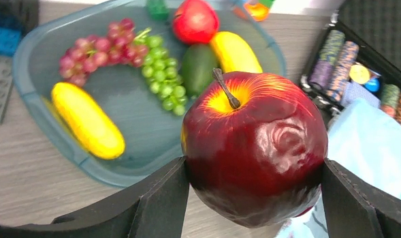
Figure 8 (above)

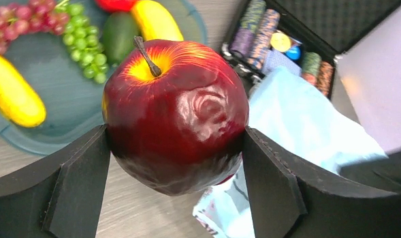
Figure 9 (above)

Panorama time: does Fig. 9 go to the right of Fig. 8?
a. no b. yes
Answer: b
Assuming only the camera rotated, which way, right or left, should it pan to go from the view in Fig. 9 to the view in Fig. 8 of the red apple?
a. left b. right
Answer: a
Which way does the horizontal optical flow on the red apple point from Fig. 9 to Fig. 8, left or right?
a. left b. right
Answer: b
